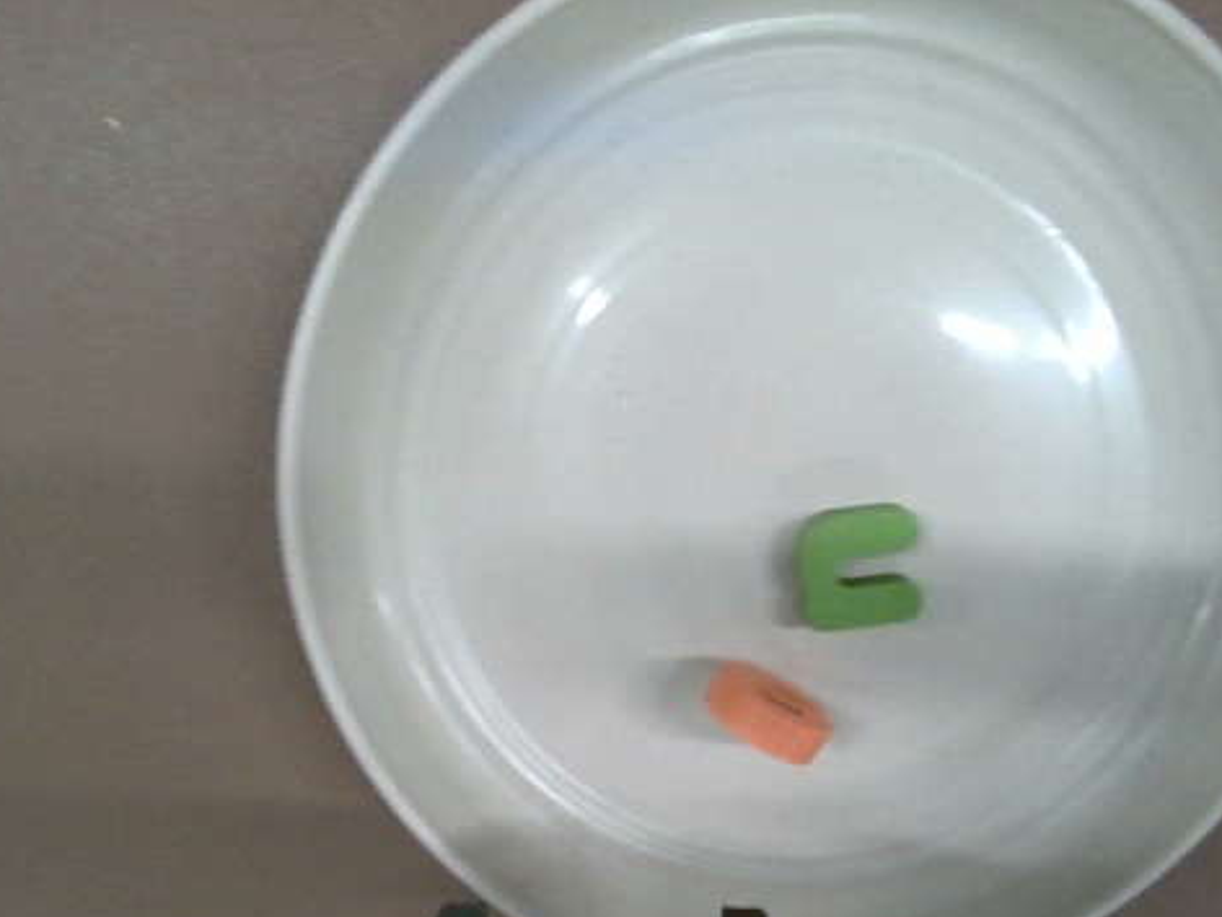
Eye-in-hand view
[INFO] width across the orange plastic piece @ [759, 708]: 1.5 cm.
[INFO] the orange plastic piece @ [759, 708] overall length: 2.5 cm.
